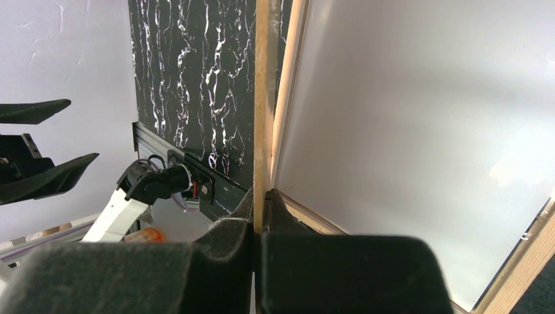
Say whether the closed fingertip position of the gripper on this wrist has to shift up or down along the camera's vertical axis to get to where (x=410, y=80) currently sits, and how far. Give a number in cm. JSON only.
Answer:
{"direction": "up", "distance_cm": 10.2}

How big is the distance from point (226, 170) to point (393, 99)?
1.183 feet

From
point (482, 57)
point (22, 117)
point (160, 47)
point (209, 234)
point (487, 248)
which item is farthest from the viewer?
point (160, 47)

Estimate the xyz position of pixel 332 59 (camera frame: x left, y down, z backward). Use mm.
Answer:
(-69, -127, -358)

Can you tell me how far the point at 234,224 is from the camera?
0.303ft

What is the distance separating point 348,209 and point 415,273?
0.374m

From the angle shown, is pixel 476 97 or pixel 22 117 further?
pixel 22 117

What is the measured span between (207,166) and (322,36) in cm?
38.1

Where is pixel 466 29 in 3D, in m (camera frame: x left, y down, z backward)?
(-0.173, -0.120, -0.258)

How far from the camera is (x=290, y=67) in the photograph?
0.389 metres

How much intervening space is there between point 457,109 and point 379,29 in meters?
0.120

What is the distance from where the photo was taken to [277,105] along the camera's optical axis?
41.9cm

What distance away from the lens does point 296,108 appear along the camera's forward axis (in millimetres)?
413

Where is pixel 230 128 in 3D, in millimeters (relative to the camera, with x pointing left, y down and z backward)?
(89, -59, -536)

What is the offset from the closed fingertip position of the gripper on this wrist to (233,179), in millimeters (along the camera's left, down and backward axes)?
(81, 22, -418)

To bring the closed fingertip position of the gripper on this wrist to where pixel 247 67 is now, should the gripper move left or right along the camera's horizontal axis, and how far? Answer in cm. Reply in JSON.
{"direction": "left", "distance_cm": 4.2}

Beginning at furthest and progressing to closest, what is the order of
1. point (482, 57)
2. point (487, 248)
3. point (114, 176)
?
1. point (114, 176)
2. point (487, 248)
3. point (482, 57)

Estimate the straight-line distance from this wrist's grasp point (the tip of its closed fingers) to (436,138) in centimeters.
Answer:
23.1

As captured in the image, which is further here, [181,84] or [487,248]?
[181,84]

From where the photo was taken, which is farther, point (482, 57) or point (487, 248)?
point (487, 248)

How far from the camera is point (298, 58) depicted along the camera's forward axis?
391 millimetres

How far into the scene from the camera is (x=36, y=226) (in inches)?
30.25

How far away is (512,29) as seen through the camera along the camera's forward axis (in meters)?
0.237

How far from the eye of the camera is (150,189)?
58.3 centimetres

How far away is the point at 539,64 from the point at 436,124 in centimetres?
9.0

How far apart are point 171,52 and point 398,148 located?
20.74 inches

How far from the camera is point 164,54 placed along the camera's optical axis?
64.2 centimetres
